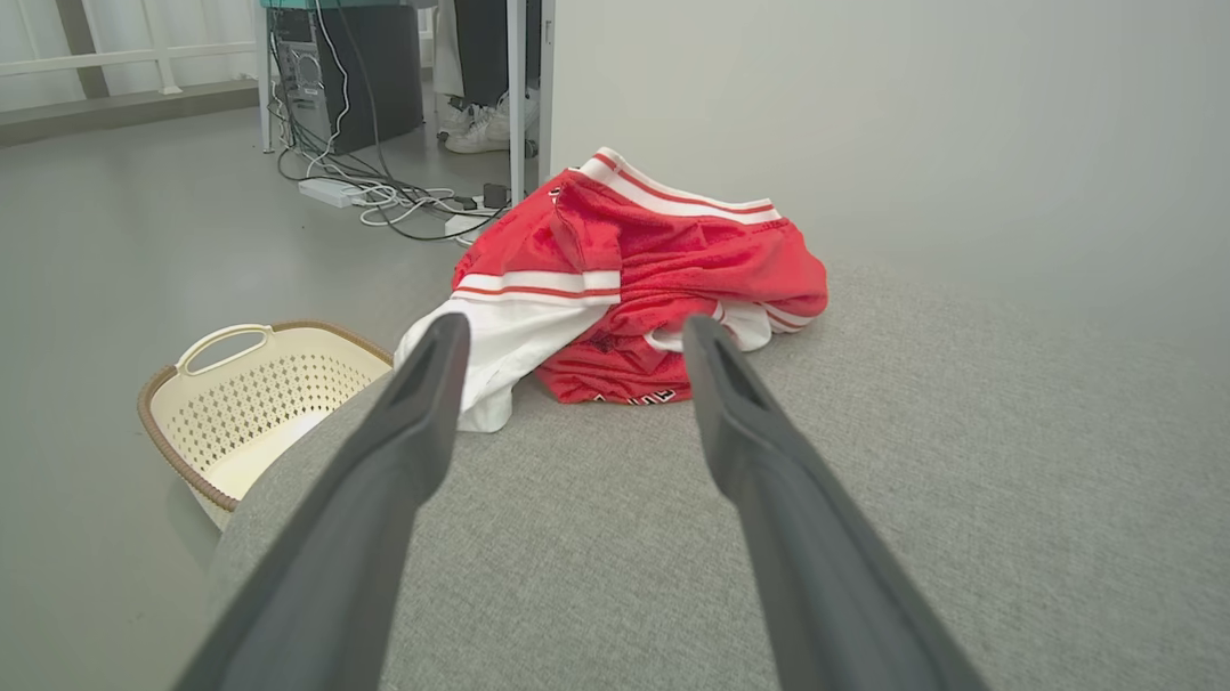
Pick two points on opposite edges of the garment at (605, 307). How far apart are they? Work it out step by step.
Real size ≈ 13.9 cm
Endpoints: (535, 191), (662, 401)
Size in pixels = sqrt((662 - 535)^2 + (401 - 191)^2) = 245 px
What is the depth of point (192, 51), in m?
2.296
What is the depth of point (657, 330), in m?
0.289
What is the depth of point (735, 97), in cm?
82.7
